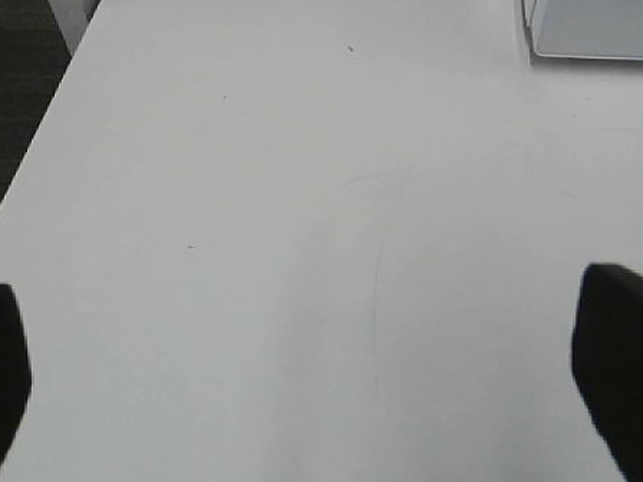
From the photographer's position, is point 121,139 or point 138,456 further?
point 121,139

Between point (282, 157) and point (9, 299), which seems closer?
point (9, 299)

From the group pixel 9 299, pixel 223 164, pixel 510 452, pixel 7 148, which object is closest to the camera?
pixel 9 299

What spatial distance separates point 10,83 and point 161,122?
1199 mm

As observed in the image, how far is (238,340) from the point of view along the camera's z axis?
39.8 centimetres

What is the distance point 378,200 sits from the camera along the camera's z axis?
1.472ft

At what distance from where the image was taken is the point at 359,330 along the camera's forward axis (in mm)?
399

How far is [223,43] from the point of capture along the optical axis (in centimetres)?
53.8

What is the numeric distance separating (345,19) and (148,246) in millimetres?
246

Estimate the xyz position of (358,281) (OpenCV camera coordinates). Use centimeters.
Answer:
(2.1, 2.4, 41.6)

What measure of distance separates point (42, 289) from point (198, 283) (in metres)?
0.093

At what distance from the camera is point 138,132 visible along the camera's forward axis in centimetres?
48.8

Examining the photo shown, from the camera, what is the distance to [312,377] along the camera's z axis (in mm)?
384

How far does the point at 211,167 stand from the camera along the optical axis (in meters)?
0.468

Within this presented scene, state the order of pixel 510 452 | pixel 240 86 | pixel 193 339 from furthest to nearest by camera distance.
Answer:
pixel 240 86 > pixel 193 339 > pixel 510 452

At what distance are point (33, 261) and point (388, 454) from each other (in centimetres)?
23.8

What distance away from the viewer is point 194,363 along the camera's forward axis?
391 millimetres

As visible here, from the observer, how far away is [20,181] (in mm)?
467

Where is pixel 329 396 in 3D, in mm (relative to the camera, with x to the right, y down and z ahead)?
(4, 81, 379)

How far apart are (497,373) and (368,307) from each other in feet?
0.252

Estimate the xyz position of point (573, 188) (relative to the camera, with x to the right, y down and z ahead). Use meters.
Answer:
(0.157, -0.033, 0.448)

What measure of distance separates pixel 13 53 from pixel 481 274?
147.4 cm

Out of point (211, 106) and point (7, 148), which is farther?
point (7, 148)
